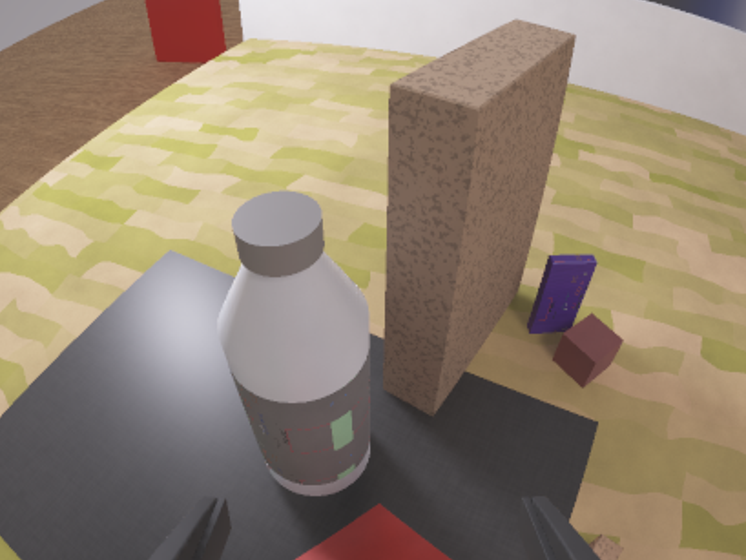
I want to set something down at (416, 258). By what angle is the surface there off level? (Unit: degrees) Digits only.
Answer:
90
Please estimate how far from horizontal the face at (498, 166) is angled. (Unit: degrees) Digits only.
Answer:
90
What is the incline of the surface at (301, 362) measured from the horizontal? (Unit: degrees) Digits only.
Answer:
62
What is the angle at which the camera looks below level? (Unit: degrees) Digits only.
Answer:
44
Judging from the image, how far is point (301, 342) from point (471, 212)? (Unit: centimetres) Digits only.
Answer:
8.1
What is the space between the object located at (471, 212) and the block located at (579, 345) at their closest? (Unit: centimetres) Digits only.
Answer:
4.5
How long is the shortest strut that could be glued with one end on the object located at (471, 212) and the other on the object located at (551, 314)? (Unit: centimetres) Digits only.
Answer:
1.8
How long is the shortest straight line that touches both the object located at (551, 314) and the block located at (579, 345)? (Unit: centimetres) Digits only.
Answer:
0.9
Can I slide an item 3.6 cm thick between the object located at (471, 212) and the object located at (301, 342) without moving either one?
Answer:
no
